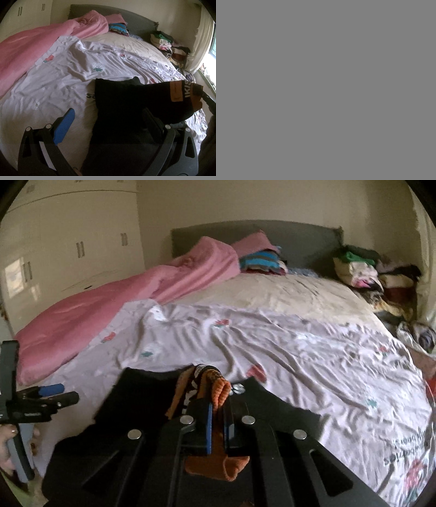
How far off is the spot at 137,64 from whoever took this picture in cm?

47.5 cm.

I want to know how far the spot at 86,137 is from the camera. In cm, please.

Maybe 15.9 cm.

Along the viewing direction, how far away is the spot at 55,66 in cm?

The spot at 55,66 sits about 31.4 cm away.

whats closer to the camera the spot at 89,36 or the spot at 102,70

Going with the spot at 102,70.

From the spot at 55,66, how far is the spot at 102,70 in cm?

Straight line: 21.9 cm.

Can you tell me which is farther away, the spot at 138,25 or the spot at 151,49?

the spot at 138,25

